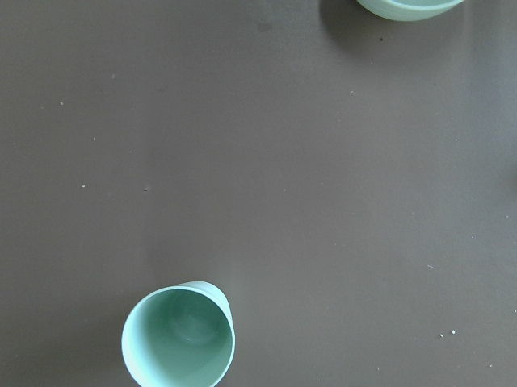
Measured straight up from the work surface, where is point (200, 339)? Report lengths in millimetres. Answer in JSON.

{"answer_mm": 0}

